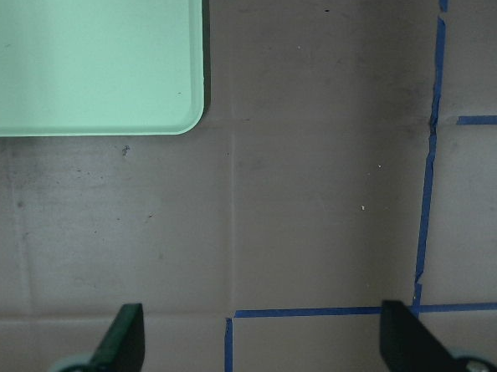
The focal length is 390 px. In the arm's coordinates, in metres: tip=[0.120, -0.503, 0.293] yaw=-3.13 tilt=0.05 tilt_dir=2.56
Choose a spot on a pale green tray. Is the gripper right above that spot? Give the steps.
Pale green tray: at (72, 52)
Going straight down, the gripper lands at: (234, 190)
Gap right in the picture ≈ -0.168 m
Gap up in the picture ≈ 0.156 m
Picture right, in the arm's axes = (cos(yaw), sin(yaw)) = (cos(-3.13), sin(-3.13)) = (-1.000, -0.012)
Picture up, in the arm's axes = (-sin(yaw), cos(yaw)) = (0.012, -1.000)
Move = gap right × picture right + gap up × picture up = -0.168 × (-1.000, -0.012) + 0.156 × (0.012, -1.000) = (0.170, -0.154) m
Target = tip + move = (0.120, -0.503) + (0.170, -0.154) = (0.290, -0.657) m
Length of the move = √(0.170² + (-0.154)²) = 0.229 m
Lined up (within 0.02 m)? 0.229 ≥ 0.02, so no
